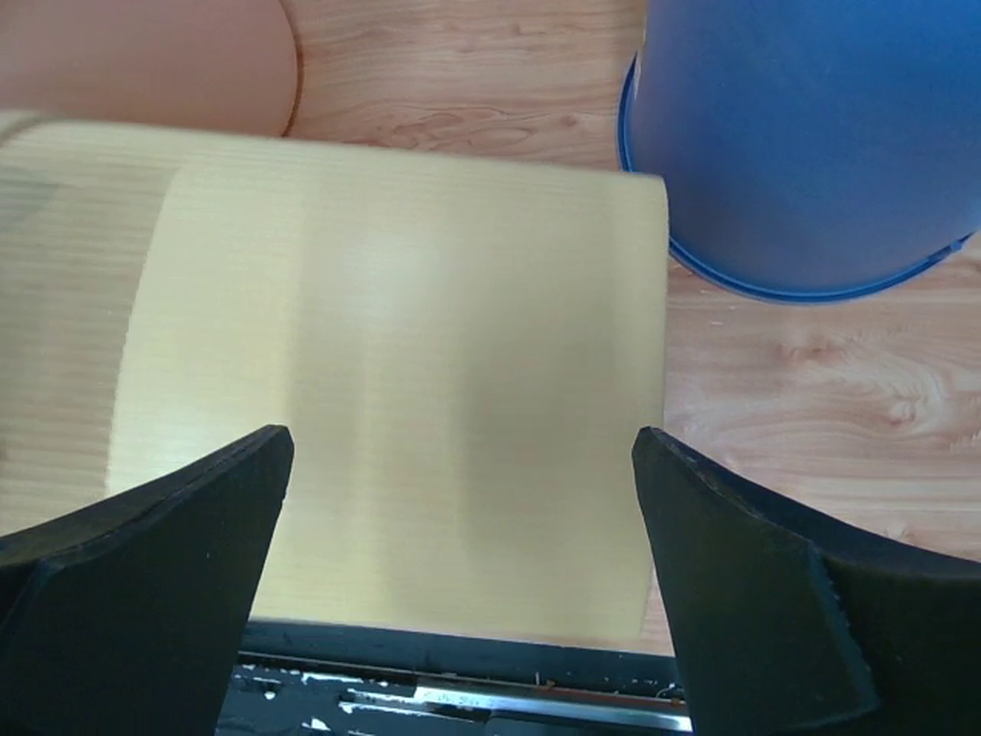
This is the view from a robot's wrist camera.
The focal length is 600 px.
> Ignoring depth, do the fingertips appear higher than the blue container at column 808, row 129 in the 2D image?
no
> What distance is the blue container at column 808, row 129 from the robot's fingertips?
17.3 centimeters
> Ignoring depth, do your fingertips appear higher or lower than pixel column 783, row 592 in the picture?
higher
